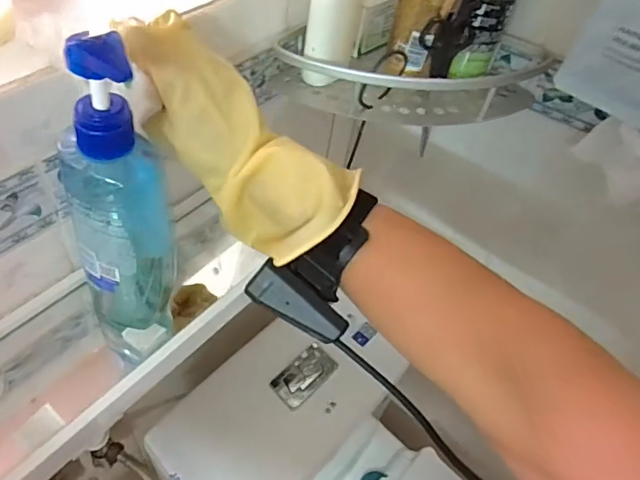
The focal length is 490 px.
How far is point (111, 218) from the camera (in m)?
0.33
